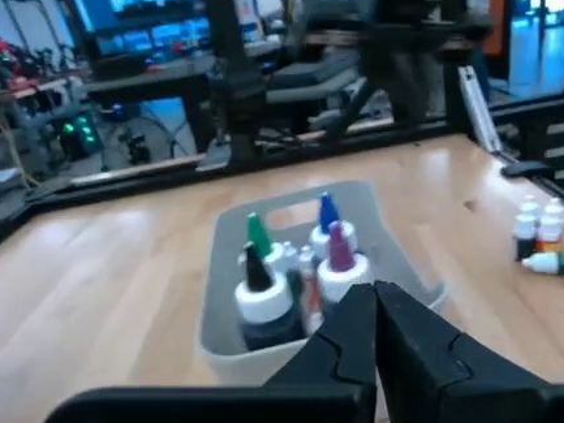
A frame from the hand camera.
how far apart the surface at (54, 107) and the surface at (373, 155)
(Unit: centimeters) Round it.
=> about 472 centimeters
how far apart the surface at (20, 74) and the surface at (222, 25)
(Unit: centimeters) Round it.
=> about 452 centimeters
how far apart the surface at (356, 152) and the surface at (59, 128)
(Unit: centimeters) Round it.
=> about 452 centimeters
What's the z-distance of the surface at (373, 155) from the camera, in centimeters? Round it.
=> about 68 centimeters
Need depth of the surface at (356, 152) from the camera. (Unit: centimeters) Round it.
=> about 70 centimeters
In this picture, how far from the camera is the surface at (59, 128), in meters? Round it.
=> about 4.50 meters
